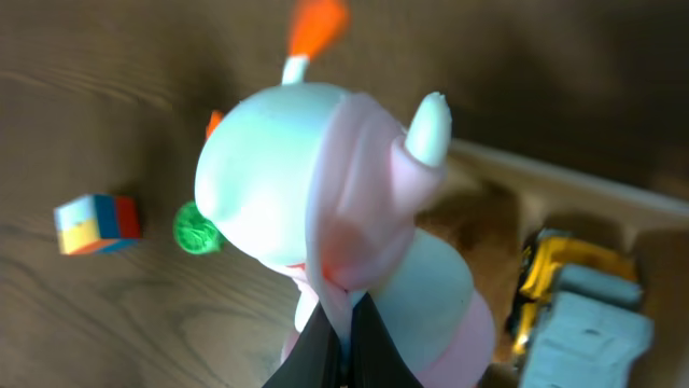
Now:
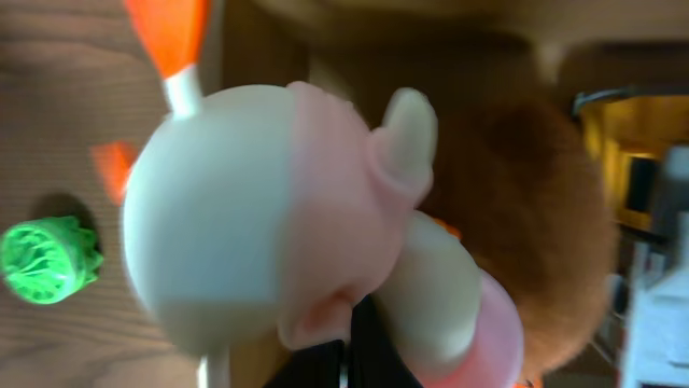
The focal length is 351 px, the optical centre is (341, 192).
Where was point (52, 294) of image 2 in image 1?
[198, 247]
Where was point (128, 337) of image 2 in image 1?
[220, 295]
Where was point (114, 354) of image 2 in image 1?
[206, 303]
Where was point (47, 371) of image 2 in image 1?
[158, 300]
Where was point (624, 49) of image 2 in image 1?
[578, 216]
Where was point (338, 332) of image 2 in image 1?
on the gripper
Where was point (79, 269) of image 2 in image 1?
[218, 239]
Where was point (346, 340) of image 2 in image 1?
on the gripper
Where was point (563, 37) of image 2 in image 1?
[544, 198]
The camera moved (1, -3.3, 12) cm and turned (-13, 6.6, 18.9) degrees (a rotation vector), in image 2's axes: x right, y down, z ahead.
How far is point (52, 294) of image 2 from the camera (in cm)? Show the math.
Match in image 1: (198, 247)
Lens distortion: small
Without the rotation = (198, 247) rotated by (13, -6.6, -18.9) degrees = (167, 220)
Disparity in x = 167 - 52 = 115 px
Pixels from centre = 167 - 341 = -174 px
Depth = (focal length * move right - pixels from centre * move ahead) / disparity = (351 * 1 - (-174) * 12) / 115 = (351 - (-2088)) / 115 = 2439 / 115 = 21.2 cm
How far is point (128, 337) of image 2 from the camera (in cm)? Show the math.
Match in image 1: (220, 295)
Lens distortion: small
Without the rotation = (220, 295) rotated by (13, -6.6, -18.9) degrees = (208, 256)
Disparity in y = 256 - 337 = -81 px
Pixels from centre = 256 - 192 = 64 px
Depth = (focal length * move down - pixels from centre * move ahead) / disparity = (351 * (-3.3) - 64 * 12) / (-81) = (-1158.3 - 768) / (-81) = -1926.3 / (-81) = 23.8 cm
